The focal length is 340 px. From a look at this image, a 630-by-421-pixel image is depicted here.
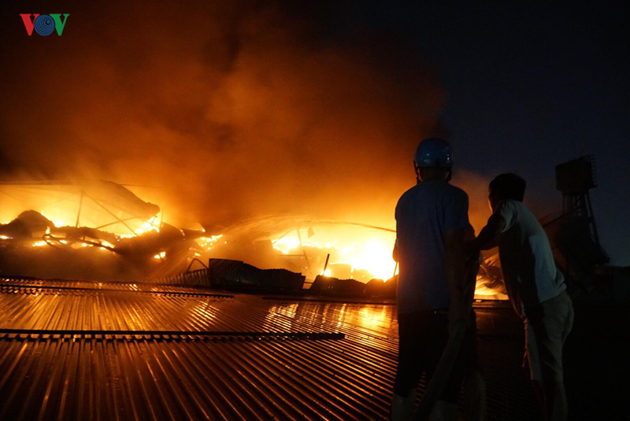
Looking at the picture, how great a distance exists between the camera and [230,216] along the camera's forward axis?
19938 mm

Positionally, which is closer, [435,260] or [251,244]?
[435,260]

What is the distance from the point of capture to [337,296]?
11180mm

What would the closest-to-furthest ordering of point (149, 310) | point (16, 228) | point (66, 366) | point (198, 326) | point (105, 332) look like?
1. point (66, 366)
2. point (105, 332)
3. point (198, 326)
4. point (149, 310)
5. point (16, 228)

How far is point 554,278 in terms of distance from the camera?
2.29m

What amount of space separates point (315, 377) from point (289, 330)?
176 centimetres

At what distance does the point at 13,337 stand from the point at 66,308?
67.5 inches

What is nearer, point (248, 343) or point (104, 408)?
point (104, 408)

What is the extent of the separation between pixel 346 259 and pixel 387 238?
144 inches

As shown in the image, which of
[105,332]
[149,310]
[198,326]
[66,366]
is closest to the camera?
[66,366]

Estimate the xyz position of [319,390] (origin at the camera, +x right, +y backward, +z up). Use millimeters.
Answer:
(31, -2369, -1271)

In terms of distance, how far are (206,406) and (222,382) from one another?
391mm

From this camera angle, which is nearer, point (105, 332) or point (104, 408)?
point (104, 408)

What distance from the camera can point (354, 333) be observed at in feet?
15.5

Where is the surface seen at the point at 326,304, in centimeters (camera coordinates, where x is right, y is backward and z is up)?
(28, -810, -228)

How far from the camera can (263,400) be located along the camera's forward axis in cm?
211

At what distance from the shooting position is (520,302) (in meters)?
2.33

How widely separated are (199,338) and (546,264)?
3200mm

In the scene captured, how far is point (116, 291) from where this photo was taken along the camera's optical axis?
22.4 feet

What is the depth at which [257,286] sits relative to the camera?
1066cm

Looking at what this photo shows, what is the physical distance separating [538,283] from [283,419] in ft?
6.04

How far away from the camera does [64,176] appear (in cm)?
1645

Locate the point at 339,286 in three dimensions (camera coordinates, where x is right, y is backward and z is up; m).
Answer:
(0.84, -11.80, -2.65)
